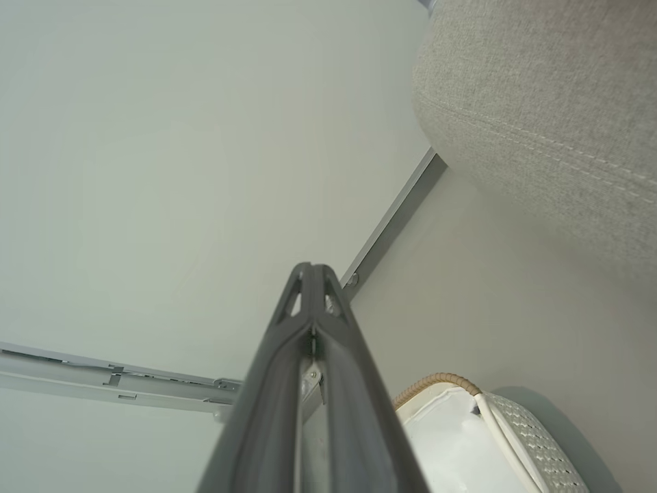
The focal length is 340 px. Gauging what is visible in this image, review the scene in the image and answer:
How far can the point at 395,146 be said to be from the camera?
658 mm

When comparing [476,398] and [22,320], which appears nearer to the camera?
[476,398]

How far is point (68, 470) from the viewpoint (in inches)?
21.00

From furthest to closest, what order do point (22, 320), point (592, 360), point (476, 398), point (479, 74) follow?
1. point (22, 320)
2. point (592, 360)
3. point (476, 398)
4. point (479, 74)

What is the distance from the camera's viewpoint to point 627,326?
0.399 m

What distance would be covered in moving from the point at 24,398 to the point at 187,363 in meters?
0.331

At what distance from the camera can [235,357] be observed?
0.852 meters

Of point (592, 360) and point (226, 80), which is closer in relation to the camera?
point (592, 360)

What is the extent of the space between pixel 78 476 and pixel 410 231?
79.2 centimetres

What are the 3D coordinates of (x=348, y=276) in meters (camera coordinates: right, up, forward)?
(0.045, -0.072, 0.804)

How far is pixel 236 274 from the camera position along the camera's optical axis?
0.719 m

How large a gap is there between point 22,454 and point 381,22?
94.5 centimetres

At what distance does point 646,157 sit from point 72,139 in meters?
0.660

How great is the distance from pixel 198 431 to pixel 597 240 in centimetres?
78.9

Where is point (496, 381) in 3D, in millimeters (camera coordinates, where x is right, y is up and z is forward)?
(244, -197, 506)

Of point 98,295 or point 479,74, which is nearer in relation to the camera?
point 479,74

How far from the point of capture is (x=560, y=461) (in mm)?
354

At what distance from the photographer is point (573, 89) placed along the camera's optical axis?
17.9 cm

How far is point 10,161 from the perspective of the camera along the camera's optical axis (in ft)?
1.587

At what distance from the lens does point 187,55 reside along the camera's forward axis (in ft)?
1.602

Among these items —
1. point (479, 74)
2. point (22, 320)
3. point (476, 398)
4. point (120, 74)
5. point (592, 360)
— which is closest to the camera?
point (479, 74)

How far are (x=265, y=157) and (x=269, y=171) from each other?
28mm

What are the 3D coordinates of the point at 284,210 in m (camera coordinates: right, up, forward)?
(-0.089, 0.071, 0.669)
